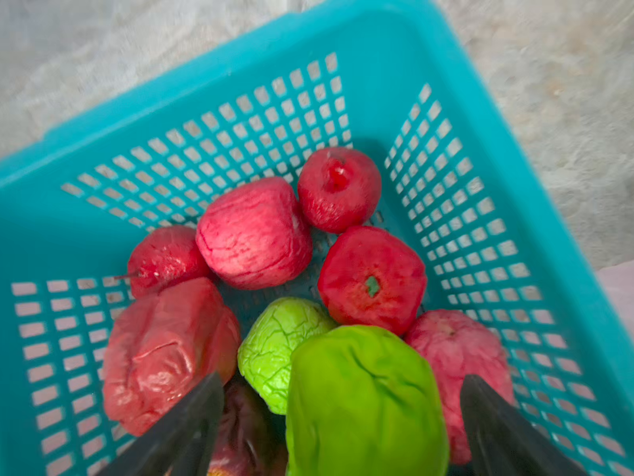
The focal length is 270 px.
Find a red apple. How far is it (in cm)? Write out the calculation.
Location: (254, 238)
Endpoints: (204, 258), (303, 217)
Size in the image = sqrt((303 - 204)^2 + (258 - 217)^2) = 107 px
Physical size: about 6.5 cm
Depth = focal length * physical size / size in the image = 270 * 6.5 / 107 = 16.4 cm
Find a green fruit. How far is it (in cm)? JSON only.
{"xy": [365, 417], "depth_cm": 9.0}
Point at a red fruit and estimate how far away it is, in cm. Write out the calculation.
Location: (339, 179)
Endpoints: (299, 179), (378, 201)
Size in the image = sqrt((378 - 299)^2 + (201 - 179)^2) = 82 px
Physical size: about 5.5 cm
Depth = focal length * physical size / size in the image = 270 * 5.5 / 82 = 18.1 cm
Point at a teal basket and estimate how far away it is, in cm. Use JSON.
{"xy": [355, 73], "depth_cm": 15.6}
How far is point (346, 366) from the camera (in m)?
0.101
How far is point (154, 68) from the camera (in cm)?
25.9
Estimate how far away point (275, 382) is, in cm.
14.3
